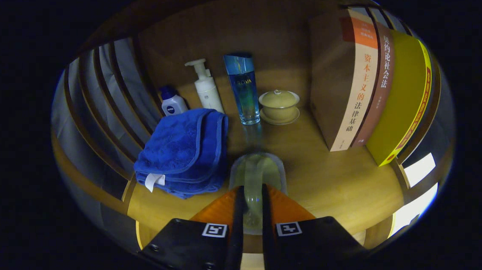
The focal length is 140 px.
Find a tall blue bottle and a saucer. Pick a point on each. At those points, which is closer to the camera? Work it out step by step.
Tall blue bottle: at (242, 88), depth ≈ 25.2 cm
Saucer: at (280, 122), depth ≈ 28.6 cm
Compare the depths: 25.2 < 28.6
Closer: tall blue bottle
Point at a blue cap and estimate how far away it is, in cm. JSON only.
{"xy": [167, 92], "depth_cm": 28.6}
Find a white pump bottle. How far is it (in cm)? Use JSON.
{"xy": [207, 87], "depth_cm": 28.1}
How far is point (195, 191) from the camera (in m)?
0.174
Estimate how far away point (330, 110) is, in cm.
21.8
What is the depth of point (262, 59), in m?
0.263
